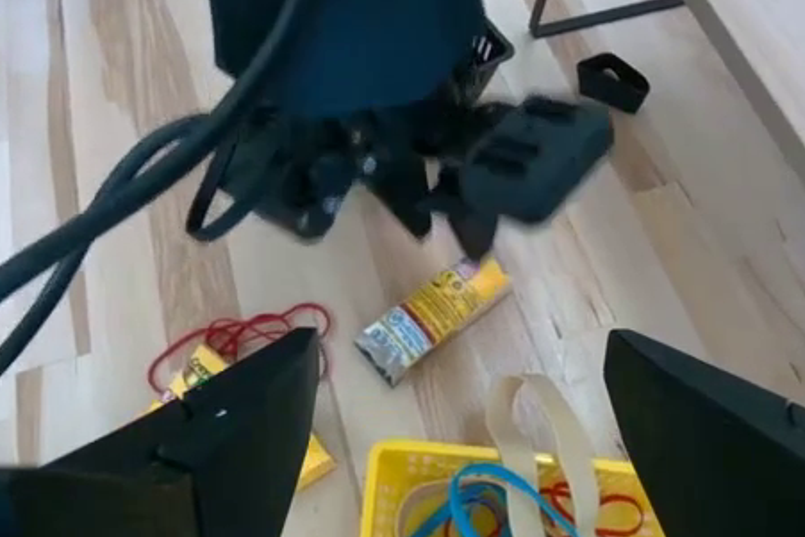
### Lateral shift needed to align the end effector with the yellow tray @ (552,473)?
I'd say 57mm right.

### Quick one: in the hand's frame, is the yellow tray @ (552,473) up or down from the tool line, and how far?
Move 140mm down.

### After going 81mm forward, am I still short of the yellow tray @ (552,473)?
Yes

